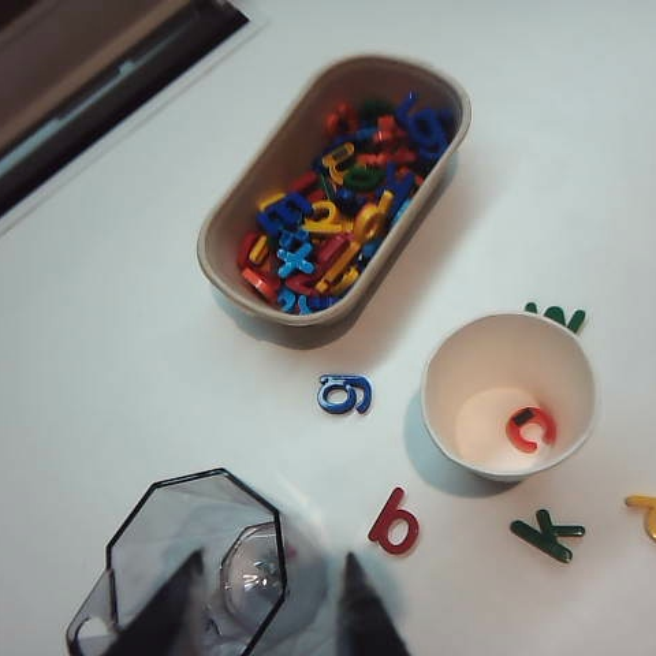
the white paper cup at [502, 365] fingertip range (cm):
24.2
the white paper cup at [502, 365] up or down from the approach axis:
down
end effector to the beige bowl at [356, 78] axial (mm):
374
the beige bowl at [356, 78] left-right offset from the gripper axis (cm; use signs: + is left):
-2.1
